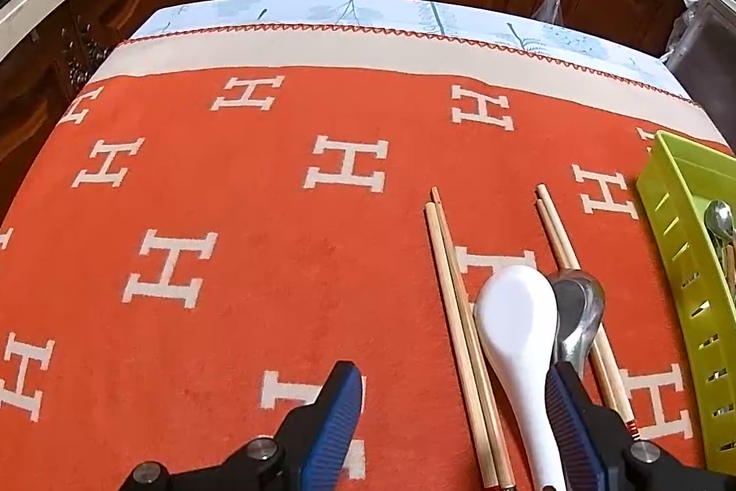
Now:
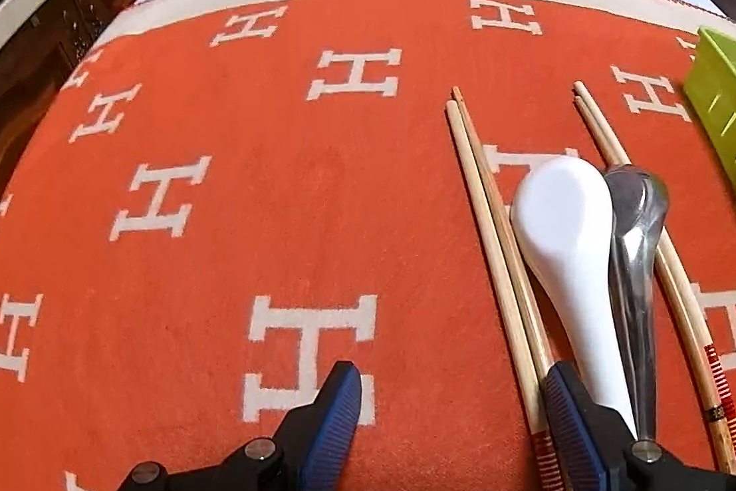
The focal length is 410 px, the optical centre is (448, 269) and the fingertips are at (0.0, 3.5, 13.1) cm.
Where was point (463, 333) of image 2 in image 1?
[433, 408]
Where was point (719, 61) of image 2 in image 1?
[668, 167]
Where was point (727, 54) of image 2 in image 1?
[678, 158]
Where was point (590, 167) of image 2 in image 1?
[540, 278]
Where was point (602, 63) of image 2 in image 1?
[564, 161]
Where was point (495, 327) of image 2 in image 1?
[458, 404]
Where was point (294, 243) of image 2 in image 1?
[296, 327]
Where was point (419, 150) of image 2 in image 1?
[401, 248]
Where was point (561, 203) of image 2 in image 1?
[515, 310]
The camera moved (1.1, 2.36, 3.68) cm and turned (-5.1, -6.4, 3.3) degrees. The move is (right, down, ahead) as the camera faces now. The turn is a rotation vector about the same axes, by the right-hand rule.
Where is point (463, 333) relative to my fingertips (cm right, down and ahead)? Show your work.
Same point in image 1: (433, 408)
Lens distortion: too large to triangulate
Estimated depth ~ 13.9 cm
Right of the camera = (x - centre x) * depth / focal length = (463 - 448) * 13.9 / 410 = 0.5 cm
Down from the camera = (y - centre y) * depth / focal length = (333 - 269) * 13.9 / 410 = 2.2 cm
From the fingertips = (right, down, depth) - fingertips = (0.5, 2.2, 13.9) - (0.0, 3.5, 13.1) = (0.5, -1.3, 0.8) cm
Between the fingers? maybe
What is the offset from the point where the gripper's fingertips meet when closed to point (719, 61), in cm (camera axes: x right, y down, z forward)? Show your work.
Same point in image 1: (668, 167)
Lens distortion: too large to triangulate
Estimated depth ~ 17.6 cm
Right of the camera ~ 15.7 cm
Down from the camera ~ -12.0 cm
From the fingertips = (right, down, depth) - fingertips = (15.7, -12.0, 17.6) - (0.0, 3.5, 13.1) = (15.7, -15.5, 4.5) cm
Between the fingers? no
